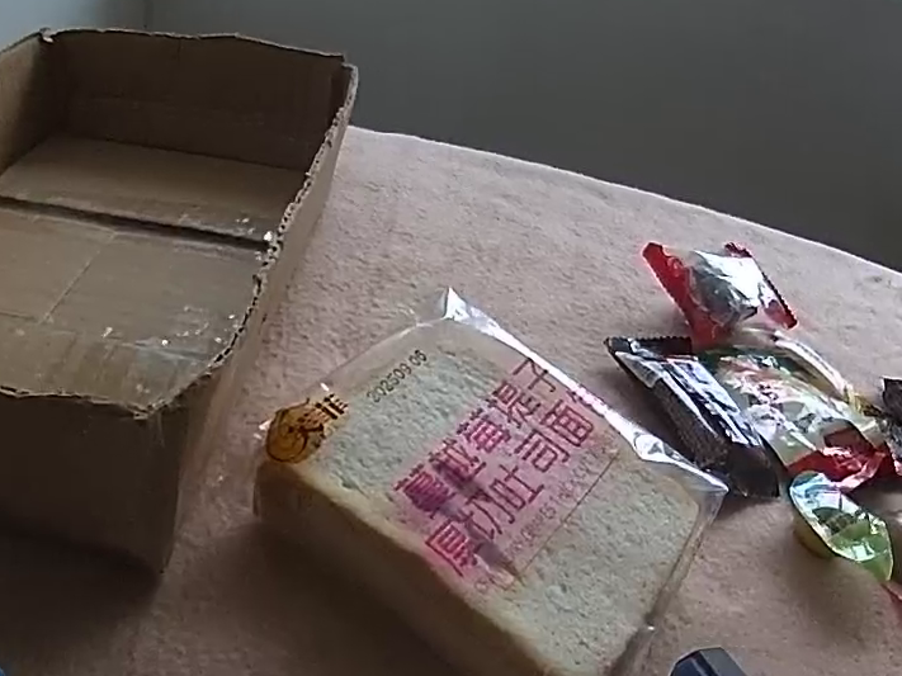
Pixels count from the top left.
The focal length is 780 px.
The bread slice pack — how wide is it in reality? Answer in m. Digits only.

0.107

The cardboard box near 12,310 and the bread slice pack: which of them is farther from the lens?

cardboard box

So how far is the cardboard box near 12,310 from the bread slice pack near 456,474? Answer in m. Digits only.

0.177

